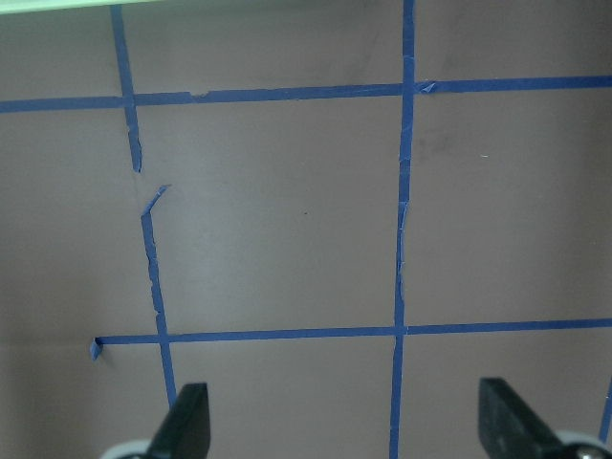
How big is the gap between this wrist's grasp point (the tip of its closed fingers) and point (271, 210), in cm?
27.2

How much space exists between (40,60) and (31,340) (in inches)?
10.94

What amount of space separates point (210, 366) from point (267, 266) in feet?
0.43

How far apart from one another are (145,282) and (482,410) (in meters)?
0.37

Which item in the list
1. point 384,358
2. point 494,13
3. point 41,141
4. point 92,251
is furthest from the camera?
point 384,358

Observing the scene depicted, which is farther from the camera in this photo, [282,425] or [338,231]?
[282,425]

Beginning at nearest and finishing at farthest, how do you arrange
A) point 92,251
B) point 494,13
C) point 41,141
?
point 494,13 → point 41,141 → point 92,251

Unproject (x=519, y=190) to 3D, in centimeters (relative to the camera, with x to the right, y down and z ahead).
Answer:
(19.8, -3.8, 41.4)

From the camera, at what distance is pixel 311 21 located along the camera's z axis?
1.206 ft

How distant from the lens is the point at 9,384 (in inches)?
18.65

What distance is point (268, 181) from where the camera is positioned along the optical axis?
1.340ft

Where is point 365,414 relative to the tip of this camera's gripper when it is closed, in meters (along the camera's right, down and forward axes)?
(0.052, 0.145, 0.329)

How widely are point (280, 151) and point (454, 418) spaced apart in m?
0.35

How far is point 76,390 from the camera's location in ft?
1.56

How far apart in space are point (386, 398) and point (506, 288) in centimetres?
17.3

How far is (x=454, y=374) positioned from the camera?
47.5 cm

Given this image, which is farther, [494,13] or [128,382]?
[128,382]

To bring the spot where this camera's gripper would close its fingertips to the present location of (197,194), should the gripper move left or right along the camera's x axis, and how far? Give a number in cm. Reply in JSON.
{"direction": "left", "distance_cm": 11.4}

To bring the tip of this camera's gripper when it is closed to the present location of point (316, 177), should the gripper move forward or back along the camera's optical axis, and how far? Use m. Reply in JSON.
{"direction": "forward", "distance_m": 0.248}

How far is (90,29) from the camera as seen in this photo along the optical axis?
0.37m

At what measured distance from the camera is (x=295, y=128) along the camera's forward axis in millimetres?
394

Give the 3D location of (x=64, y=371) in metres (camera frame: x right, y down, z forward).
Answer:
(-0.257, 0.149, 0.469)

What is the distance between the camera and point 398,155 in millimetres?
403

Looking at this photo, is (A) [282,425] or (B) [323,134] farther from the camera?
(A) [282,425]

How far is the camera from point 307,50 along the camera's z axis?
374 mm

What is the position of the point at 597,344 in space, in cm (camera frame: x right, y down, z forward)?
(30.5, 12.0, 46.5)

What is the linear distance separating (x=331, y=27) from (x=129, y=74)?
0.18 metres
